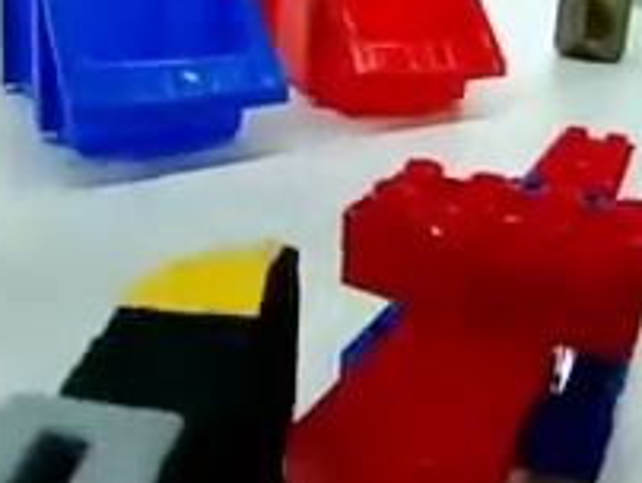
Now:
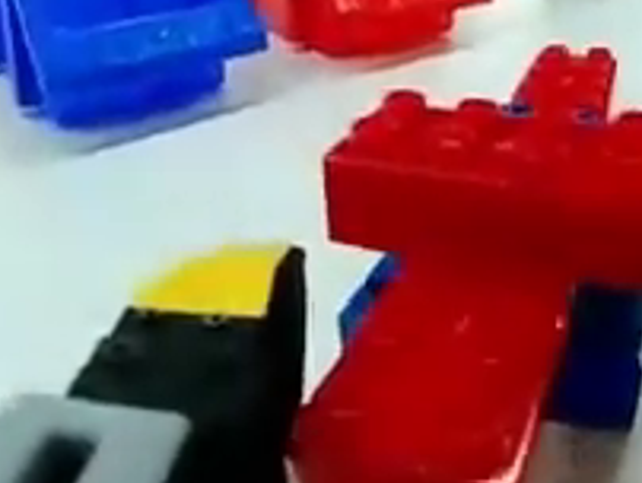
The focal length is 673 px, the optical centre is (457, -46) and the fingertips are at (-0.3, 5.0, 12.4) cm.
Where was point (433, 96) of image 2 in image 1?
[450, 167]
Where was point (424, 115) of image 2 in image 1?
[439, 184]
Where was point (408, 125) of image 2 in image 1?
[424, 191]
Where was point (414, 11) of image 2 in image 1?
[430, 77]
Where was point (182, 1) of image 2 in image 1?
[210, 47]
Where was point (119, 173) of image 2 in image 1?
[137, 209]
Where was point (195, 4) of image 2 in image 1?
[222, 52]
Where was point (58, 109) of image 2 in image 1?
[78, 138]
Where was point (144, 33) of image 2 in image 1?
[170, 74]
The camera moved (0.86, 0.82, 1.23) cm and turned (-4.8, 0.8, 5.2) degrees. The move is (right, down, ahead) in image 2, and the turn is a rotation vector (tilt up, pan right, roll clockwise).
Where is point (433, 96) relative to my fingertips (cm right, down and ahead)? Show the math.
In image 1: (450, 167)
Lens distortion: too large to triangulate
Depth ≈ 32.0 cm
Right of the camera ≈ -1.1 cm
Down from the camera ≈ 6.9 cm
Offset = (right, down, depth) - fingertips = (-1.1, 6.9, 32.0) - (-0.3, 5.0, 12.4) = (-0.8, 1.9, 19.6) cm
Would closing now pinch that exact spot? no
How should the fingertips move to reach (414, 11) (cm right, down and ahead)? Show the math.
In image 1: (430, 77)
Lens distortion: small
Corrected for the turn = (430, 77) rotated by (4.8, -0.8, -5.2) degrees = (430, 22)
Shift in x = 430 - 414 = 16 px
Pixels from centre = 430 - 457 = -27 px
Depth = (focal length × move right - pixels from centre × move ahead) / shift = (673 × 0.86 - (-27) × 1.23) / 16 = (578.78 - (-33.21)) / 16 = 611.99 / 16 = 38.2 cm
Right of the camera = (x - centre x) × depth / focal length = (414 - 457) × 38.2 / 673 = -2.4 cm
Down from the camera = (y - centre y) × depth / focal length = (11 - (-46)) × 38.2 / 673 = 3.2 cm
Offset = (right, down, depth) - fingertips = (-2.4, 3.2, 38.2) - (-0.3, 5.0, 12.4) = (-2.1, -1.8, 25.8) cm
Would closing now pinch that exact spot? no
